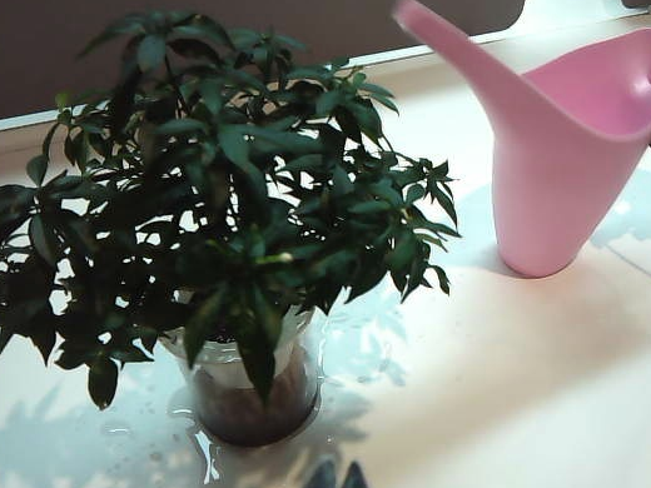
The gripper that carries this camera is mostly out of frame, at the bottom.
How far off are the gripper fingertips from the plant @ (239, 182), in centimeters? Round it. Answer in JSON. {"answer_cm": 15}
